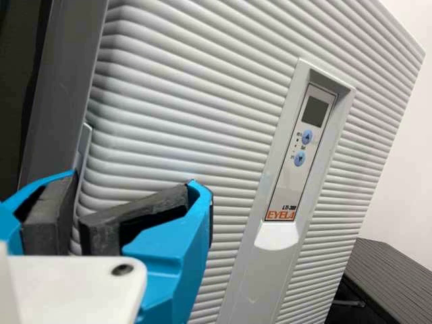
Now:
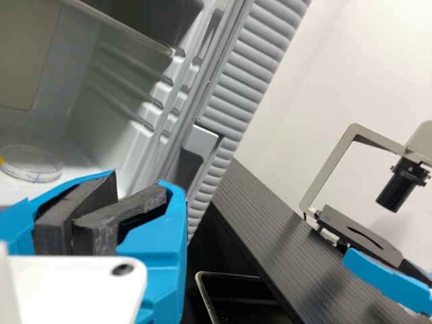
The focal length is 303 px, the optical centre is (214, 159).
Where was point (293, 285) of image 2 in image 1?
out of view
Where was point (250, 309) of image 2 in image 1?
out of view
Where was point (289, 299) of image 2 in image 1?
out of view
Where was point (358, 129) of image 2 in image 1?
out of view
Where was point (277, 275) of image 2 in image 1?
out of view
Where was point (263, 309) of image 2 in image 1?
out of view
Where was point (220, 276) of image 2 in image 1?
out of view
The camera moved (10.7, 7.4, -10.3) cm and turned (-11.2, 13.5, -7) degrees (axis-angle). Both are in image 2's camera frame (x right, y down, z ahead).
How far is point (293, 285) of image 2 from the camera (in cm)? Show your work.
Same point in image 1: out of view, so can't triangulate
Depth by eye ~ 40.7 cm
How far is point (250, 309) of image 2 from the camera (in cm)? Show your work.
Same point in image 1: out of view, so can't triangulate
Depth by eye ~ 55.4 cm
